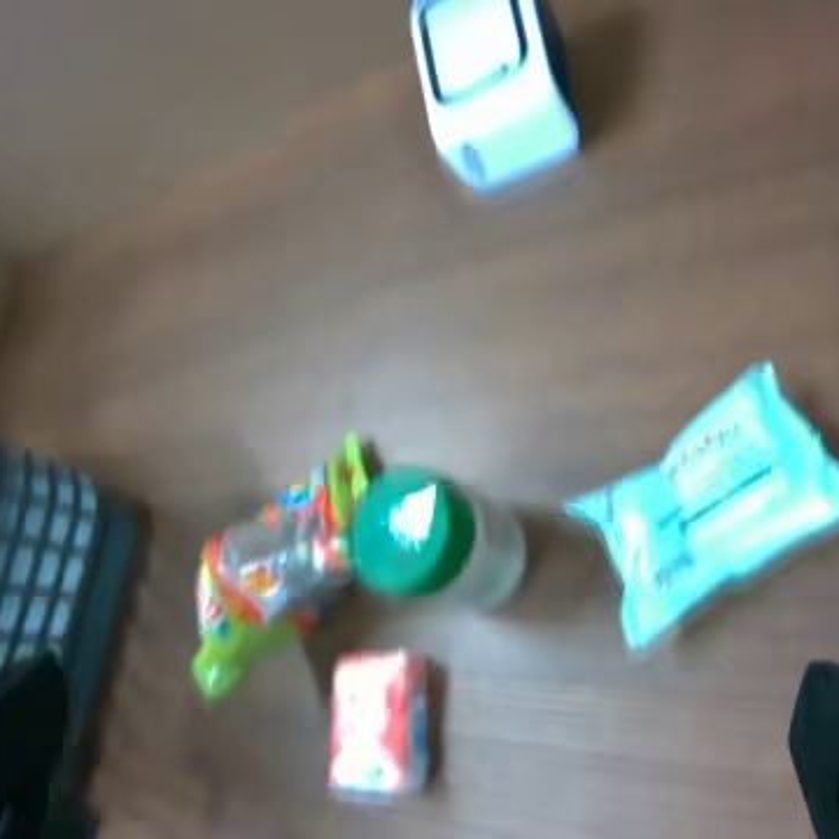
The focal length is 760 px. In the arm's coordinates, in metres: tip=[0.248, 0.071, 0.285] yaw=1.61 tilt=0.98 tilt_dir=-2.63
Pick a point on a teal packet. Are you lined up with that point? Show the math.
Teal packet: at (749, 492)
Where the gripper would land if lowered straight down: (821, 731)
Error right in the picture ≈ -0.008 m
Error up in the picture ≈ 0.101 m
Picture right, in the arm's axes = (cos(yaw), sin(yaw)) = (cos(1.61), sin(1.61)) = (-0.039, 0.999)
Picture up, in the arm's axes = (-sin(yaw), cos(yaw)) = (-0.999, -0.039)
Move = error right × picture right + error up × picture up = -0.008 × (-0.039, 0.999) + 0.101 × (-0.999, -0.039) = (-0.101, -0.012) m
Target = tip + move = (0.248, 0.071) + (-0.101, -0.012) = (0.147, 0.059) m
Distance to move = √((-0.101)² + (-0.012)²) = 0.102 m
Lined up (within 0.02 m)? 0.102 ≥ 0.02, so no
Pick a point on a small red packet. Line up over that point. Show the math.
Small red packet: at (381, 749)
Where the gripper would land if lowered straight down: (821, 731)
Error right in the picture ≈ -0.219 m
Error up in the picture ≈ -0.008 m
Picture right, in the arm's axes = (cos(yaw), sin(yaw)) = (cos(1.61), sin(1.61)) = (-0.039, 0.999)
Picture up, in the arm's axes = (-sin(yaw), cos(yaw)) = (-0.999, -0.039)
Move = error right × picture right + error up × picture up = -0.219 × (-0.039, 0.999) + (-0.008) × (-0.999, -0.039) = (0.017, -0.218) m
Target = tip + move = (0.248, 0.071) + (0.017, -0.218) = (0.265, -0.147) m
Distance to move = √(0.017² + (-0.218)²) = 0.219 m
Lined up to begin with (within 0.02 m)? 0.219 ≥ 0.02, so no
